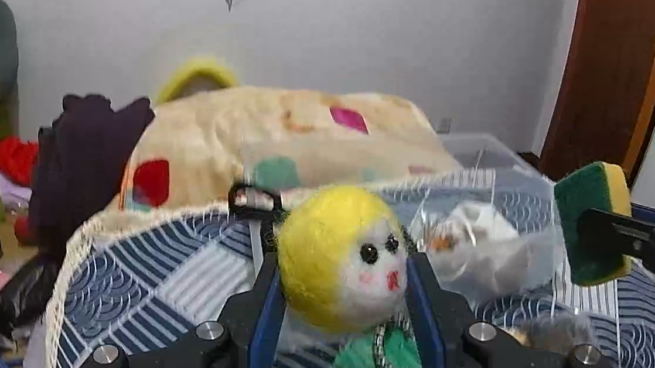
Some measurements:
Operator: Which direction should the yellow ball be nudged, right or left, to bring it sideways toward the yellow-green sponge in the picture?
Robot: right
Operator: Which side of the yellow ball is the inner side, facing the yellow-green sponge, in the image, right or left?
Robot: right
Operator: If the screen darkens row by row starting at the top, which of the yellow ball or the yellow-green sponge goes dark first?
Robot: the yellow-green sponge
Operator: If the yellow ball were picked up and set down right beside the yellow-green sponge, would it have moved mostly toward the camera or away from the camera?
Robot: away from the camera
